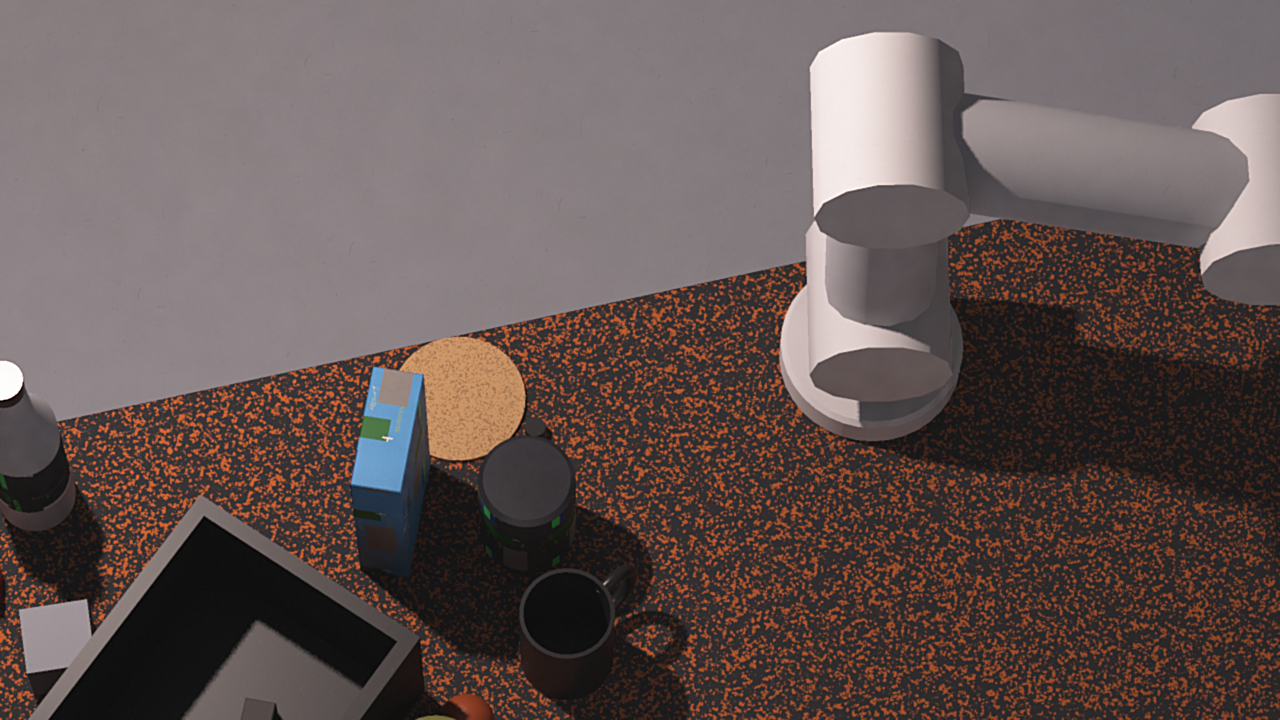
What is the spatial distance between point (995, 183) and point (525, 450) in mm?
449

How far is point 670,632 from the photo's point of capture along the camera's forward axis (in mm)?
3353

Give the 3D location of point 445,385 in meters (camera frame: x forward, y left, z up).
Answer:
(3.425, 0.152, -0.020)

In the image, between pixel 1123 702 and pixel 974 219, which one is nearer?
pixel 1123 702

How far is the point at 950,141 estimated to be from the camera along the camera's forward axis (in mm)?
3042

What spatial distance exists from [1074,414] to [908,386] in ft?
0.53

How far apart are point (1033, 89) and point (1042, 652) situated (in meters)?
1.29

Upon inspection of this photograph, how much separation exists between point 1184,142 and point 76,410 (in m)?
1.61

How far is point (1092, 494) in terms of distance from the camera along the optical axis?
11.163 feet

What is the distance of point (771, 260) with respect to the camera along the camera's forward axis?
4457mm

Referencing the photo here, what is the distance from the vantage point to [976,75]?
4.54 m

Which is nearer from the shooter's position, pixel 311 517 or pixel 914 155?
pixel 914 155

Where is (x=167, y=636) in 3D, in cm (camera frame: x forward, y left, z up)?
(334.2, 36.1, -21.1)

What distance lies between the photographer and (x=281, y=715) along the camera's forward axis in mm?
3318

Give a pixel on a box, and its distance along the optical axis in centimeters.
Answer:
(390, 471), 320.5 centimeters

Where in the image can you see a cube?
(53, 640)

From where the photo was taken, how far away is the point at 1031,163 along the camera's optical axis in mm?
3060

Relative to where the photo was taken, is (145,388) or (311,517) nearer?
(311,517)

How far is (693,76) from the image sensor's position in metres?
4.54
